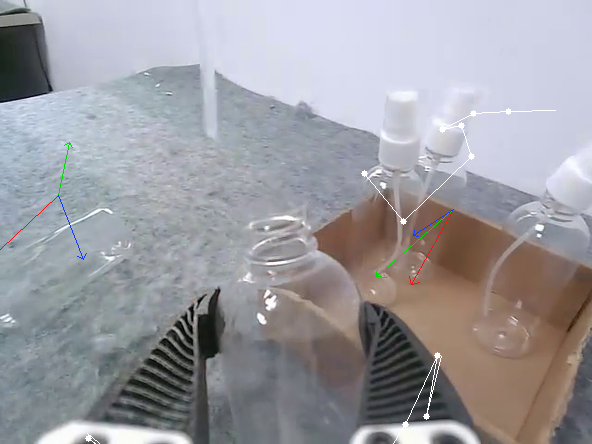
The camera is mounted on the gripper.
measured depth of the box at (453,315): 29.4 cm
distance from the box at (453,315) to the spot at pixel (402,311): 3.6 cm
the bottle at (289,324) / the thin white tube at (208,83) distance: 62.6 cm
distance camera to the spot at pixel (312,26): 55.0 cm
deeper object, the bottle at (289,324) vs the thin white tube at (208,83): the thin white tube
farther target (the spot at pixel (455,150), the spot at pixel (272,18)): the spot at pixel (272,18)
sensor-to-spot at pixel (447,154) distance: 26.2 cm
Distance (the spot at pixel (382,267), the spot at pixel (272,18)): 43.2 cm
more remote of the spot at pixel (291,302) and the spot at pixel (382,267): the spot at pixel (382,267)
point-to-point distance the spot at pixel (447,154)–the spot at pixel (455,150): 0.5 cm
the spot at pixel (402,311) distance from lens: 29.3 cm
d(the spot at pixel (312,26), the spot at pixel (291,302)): 51.9 cm
